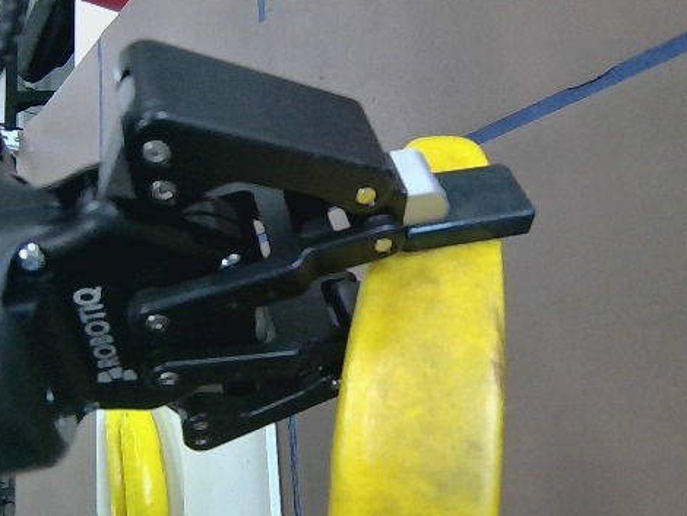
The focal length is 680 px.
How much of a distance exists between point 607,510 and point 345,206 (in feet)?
0.897

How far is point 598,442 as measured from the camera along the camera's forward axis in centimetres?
35.3

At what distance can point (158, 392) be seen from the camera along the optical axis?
18.1cm

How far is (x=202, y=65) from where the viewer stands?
14.8 centimetres

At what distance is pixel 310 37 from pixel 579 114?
0.278 m

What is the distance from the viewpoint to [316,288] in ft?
0.663

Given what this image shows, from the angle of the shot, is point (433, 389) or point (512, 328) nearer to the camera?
point (433, 389)

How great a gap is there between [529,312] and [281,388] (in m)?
0.230

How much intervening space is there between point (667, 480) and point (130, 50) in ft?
1.016

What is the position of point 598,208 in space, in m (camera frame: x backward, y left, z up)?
(-0.365, -0.137, 0.027)

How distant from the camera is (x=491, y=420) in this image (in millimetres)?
140

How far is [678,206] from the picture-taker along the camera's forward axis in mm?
333

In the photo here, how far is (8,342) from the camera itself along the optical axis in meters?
0.144

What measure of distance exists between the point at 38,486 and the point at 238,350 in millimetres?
1004

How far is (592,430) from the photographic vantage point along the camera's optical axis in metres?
0.356

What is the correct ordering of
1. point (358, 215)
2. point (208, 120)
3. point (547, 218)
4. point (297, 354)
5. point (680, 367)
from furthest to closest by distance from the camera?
1. point (547, 218)
2. point (680, 367)
3. point (297, 354)
4. point (358, 215)
5. point (208, 120)

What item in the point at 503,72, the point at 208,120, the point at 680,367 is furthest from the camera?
the point at 503,72

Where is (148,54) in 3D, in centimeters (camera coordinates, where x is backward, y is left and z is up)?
(-14.3, 4.1, 4.3)

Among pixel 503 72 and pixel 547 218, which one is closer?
pixel 547 218

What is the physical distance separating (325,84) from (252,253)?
1.356 ft

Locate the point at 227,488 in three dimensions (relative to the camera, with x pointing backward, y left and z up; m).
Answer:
(-0.619, 0.107, -0.213)

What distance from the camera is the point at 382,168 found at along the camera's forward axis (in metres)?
0.149

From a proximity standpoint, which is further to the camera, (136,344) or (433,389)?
(136,344)
